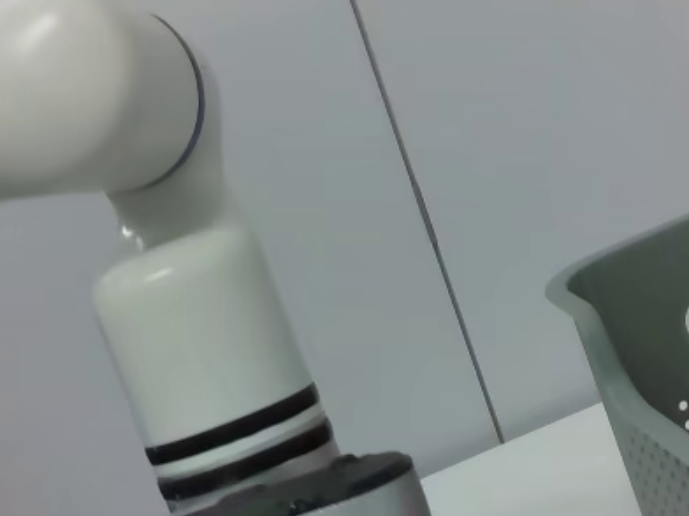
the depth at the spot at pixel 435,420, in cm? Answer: About 80.6 cm.
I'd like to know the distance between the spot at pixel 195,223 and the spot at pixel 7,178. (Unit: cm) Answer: About 6.0 cm.
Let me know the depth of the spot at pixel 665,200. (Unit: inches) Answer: About 31.5 in.
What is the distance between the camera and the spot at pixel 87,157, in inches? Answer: About 12.8 in.
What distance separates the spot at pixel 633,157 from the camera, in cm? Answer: About 79.0 cm.
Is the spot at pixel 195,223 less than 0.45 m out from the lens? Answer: Yes.
